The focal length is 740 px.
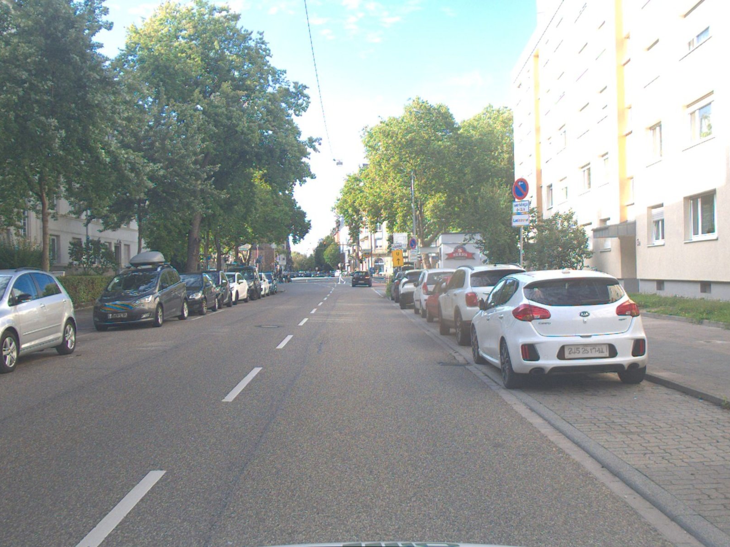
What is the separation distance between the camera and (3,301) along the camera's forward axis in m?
11.5

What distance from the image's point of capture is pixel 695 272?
22866 millimetres

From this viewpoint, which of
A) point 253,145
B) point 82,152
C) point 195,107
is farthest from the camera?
point 253,145

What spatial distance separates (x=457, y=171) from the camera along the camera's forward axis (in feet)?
245

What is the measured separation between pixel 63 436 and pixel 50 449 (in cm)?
55

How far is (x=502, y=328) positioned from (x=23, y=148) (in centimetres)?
1764

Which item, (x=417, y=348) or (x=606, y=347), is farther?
(x=417, y=348)

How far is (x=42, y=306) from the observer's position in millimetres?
12633

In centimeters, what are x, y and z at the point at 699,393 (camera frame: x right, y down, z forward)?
(395, 135, 872)

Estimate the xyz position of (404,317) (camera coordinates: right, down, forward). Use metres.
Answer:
(1.29, 1.39, 24.27)

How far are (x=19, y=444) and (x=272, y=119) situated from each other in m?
42.1

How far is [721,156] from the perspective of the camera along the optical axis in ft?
68.1

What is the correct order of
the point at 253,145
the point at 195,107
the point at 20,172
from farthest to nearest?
1. the point at 253,145
2. the point at 195,107
3. the point at 20,172

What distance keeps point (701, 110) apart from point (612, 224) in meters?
9.22

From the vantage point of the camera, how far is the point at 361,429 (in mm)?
7083

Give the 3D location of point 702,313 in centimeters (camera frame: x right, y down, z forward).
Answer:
(788, 89, 1723)

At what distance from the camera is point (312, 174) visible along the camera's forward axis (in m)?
45.8

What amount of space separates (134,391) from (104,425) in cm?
207

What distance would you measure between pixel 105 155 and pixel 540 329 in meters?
17.8

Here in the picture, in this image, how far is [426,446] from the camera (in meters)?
6.40

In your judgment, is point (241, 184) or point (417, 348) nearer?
point (417, 348)

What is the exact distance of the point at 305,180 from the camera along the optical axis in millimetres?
45606
